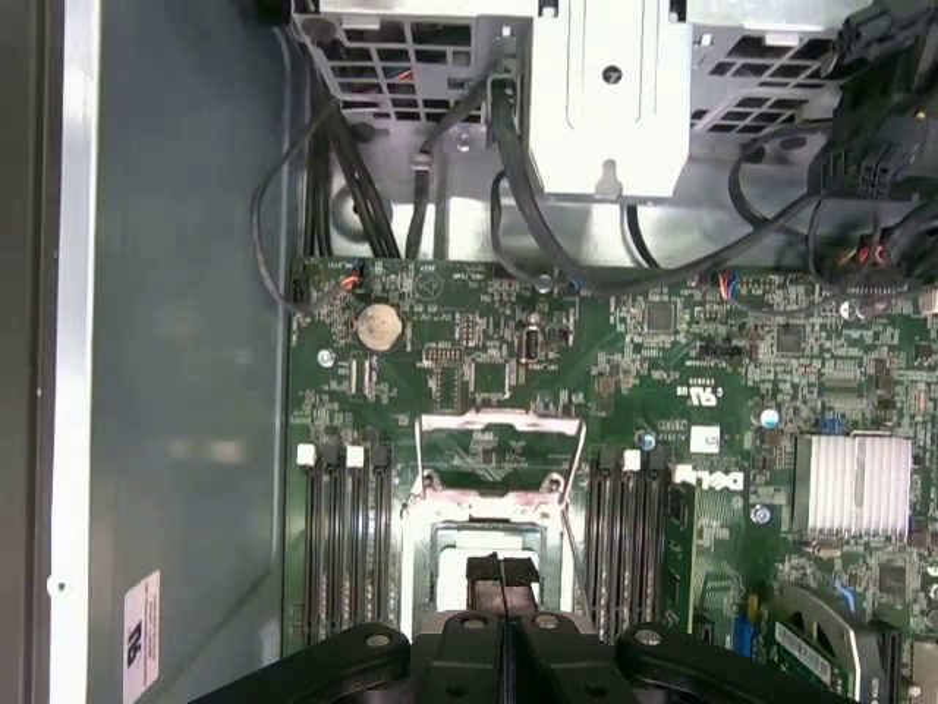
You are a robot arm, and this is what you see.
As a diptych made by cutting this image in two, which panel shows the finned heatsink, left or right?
Right
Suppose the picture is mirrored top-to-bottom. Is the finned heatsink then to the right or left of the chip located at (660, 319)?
Right
